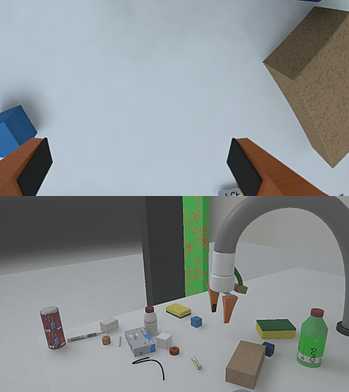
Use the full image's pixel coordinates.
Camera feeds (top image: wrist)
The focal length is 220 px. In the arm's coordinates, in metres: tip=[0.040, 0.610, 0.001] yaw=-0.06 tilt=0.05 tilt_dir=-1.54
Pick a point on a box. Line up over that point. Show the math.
Box: pixel (325, 81)
Spot straight below the gripper: (139, 87)
Offset right in the image ≈ 0.133 m
Offset up in the image ≈ 0.019 m
Image right, in the arm's axes = (cos(yaw), sin(yaw)) = (cos(-0.06), sin(-0.06)) = (0.998, -0.060)
Image up, in the arm's axes = (-sin(yaw), cos(yaw)) = (0.060, 0.998)
Move = offset right * image right + offset up * image up = 0.133 * (0.998, -0.060) + 0.019 * (0.060, 0.998) = (0.134, 0.011) m
Target = tip + move = (0.040, 0.610) + (0.134, 0.011) = (0.174, 0.621) m
Length of the move = sqrt(0.134^2 + 0.011^2) = 0.134 m
Lined up before moving (within 0.02 m)? 0.134 >= 0.02, so no
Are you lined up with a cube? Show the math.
Cube: pixel (9, 130)
Spot straight below the gripper: (139, 87)
Offset right in the image ≈ -0.099 m
Offset up in the image ≈ -0.026 m
Image right, in the arm's axes = (cos(yaw), sin(yaw)) = (cos(-0.06), sin(-0.06)) = (0.998, -0.060)
Image up, in the arm's axes = (-sin(yaw), cos(yaw)) = (0.060, 0.998)
Move = offset right * image right + offset up * image up = -0.099 * (0.998, -0.060) + (-0.026) * (0.060, 0.998) = (-0.100, -0.020) m
Target = tip + move = (0.040, 0.610) + (-0.100, -0.020) = (-0.060, 0.590) m
Length of the move = sqrt((-0.100)^2 + (-0.020)^2) = 0.102 m
Lined up (within 0.02 m)? 0.102 >= 0.02, so no
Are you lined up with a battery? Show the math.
Battery: pixel (230, 195)
Spot straight below the gripper: (139, 87)
Offset right in the image ≈ 0.094 m
Offset up in the image ≈ -0.121 m
Image right, in the arm's axes = (cos(yaw), sin(yaw)) = (cos(-0.06), sin(-0.06)) = (0.998, -0.060)
Image up, in the arm's axes = (-sin(yaw), cos(yaw)) = (0.060, 0.998)
Move = offset right * image right + offset up * image up = 0.094 * (0.998, -0.060) + (-0.121) * (0.060, 0.998) = (0.087, -0.126) m
Target = tip + move = (0.040, 0.610) + (0.087, -0.126) = (0.127, 0.484) m
Length of the move = sqrt(0.087^2 + (-0.126)^2) = 0.153 m
Lined up (within 0.02 m)? 0.153 >= 0.02, so no
